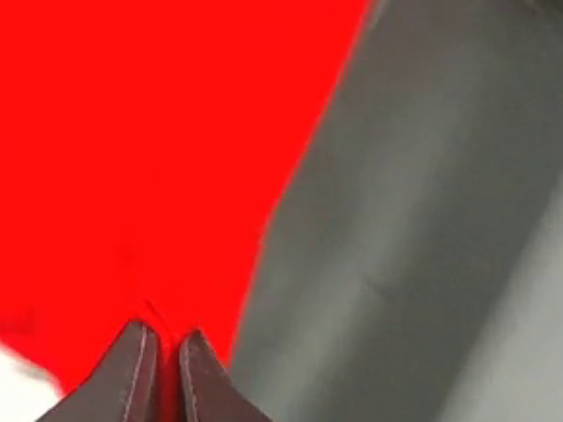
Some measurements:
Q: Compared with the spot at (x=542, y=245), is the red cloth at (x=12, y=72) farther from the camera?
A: No
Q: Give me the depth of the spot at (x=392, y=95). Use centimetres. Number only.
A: 27.8
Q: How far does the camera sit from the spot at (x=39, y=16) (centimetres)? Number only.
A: 19.2
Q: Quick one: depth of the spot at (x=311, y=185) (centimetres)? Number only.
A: 26.0
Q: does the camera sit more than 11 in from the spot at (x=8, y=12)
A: No
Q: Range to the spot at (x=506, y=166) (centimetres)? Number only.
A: 30.6
